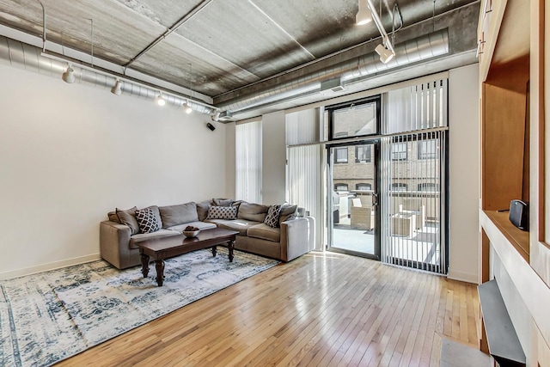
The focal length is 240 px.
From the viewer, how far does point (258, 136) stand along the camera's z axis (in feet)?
20.3

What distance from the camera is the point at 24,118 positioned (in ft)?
11.9

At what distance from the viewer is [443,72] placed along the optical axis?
11.6ft

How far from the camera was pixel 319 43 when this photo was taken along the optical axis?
3559 mm

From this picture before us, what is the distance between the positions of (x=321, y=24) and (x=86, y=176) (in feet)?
14.7

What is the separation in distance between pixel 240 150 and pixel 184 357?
515 cm

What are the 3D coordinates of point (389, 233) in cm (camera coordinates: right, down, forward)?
(193, 84, 408)

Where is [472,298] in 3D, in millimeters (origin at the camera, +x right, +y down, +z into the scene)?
(2370, 1384, 2918)

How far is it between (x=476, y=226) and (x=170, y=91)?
5.75m

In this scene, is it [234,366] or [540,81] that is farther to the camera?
[234,366]

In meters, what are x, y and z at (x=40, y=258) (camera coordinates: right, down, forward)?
(-3.64, 1.16, 3.78)

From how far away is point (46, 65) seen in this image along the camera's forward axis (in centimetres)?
325

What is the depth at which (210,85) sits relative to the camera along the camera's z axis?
17.4 feet

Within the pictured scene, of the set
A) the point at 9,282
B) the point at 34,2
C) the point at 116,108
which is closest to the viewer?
the point at 34,2

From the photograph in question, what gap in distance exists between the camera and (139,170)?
4.91m

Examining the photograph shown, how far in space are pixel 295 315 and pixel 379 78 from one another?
3.56 metres

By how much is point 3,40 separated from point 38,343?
3444mm

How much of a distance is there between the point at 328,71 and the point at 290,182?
2562mm

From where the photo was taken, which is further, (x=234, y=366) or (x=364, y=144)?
(x=364, y=144)

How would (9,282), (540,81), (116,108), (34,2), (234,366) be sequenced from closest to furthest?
1. (540,81)
2. (234,366)
3. (34,2)
4. (9,282)
5. (116,108)

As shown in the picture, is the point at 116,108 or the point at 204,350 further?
the point at 116,108

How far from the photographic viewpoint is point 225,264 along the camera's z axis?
13.5 feet

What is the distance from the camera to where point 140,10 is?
290 centimetres
